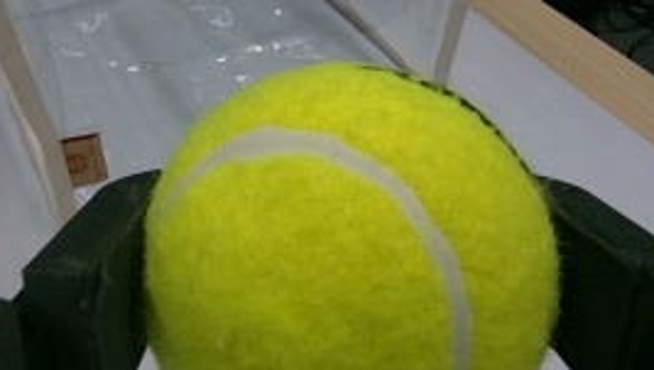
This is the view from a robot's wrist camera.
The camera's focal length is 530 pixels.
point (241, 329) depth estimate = 6.6 centimetres
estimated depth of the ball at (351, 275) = 6.4 centimetres
